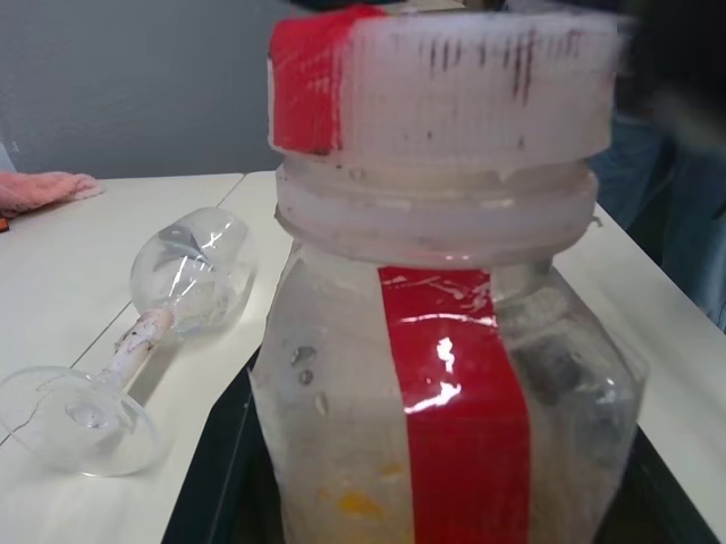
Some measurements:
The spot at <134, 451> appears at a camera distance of 22 cm.
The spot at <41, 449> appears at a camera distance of 22 cm.
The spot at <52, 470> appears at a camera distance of 21 cm.
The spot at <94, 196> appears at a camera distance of 59 cm.
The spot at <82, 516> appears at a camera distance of 19 cm.
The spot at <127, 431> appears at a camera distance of 23 cm.
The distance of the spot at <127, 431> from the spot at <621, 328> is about 29 cm.
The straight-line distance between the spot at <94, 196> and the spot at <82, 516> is 50 cm.
